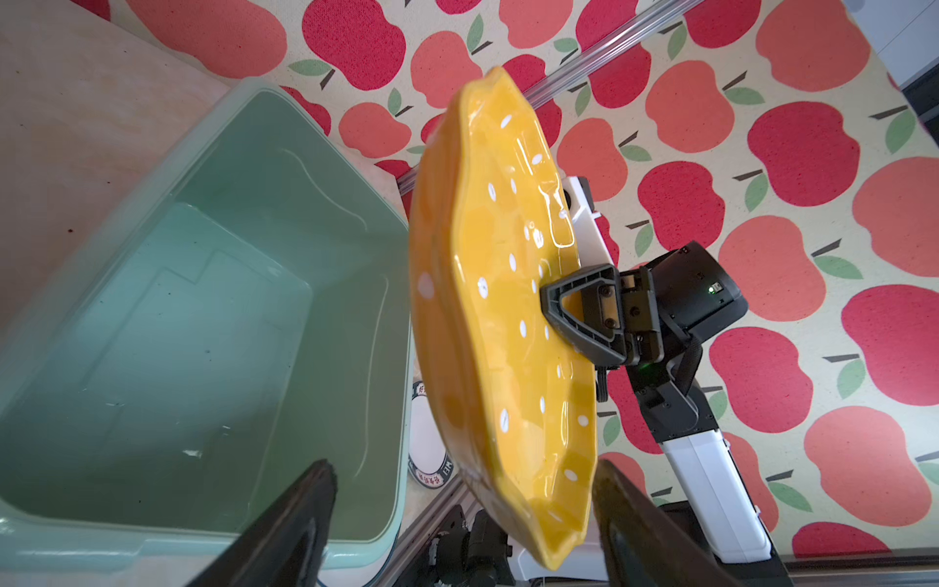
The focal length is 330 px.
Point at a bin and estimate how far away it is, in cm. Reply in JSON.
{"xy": [207, 355], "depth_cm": 35.7}
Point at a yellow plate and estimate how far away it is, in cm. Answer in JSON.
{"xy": [510, 382], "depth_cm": 14.0}
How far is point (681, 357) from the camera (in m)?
0.30
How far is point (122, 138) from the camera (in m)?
0.37
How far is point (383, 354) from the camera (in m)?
0.36
